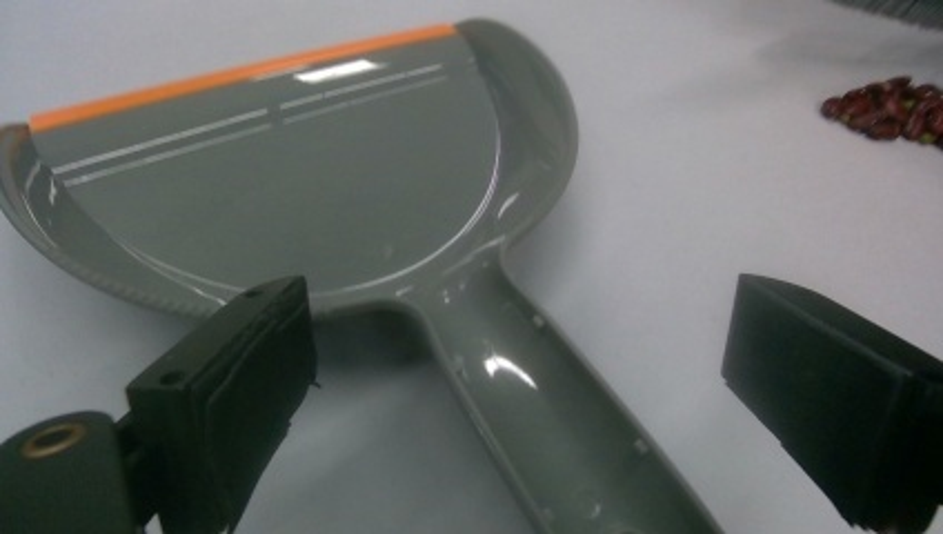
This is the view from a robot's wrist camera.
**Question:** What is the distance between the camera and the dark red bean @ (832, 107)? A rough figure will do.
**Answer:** 24 cm

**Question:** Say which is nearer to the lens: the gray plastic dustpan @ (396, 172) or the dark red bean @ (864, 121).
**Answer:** the gray plastic dustpan

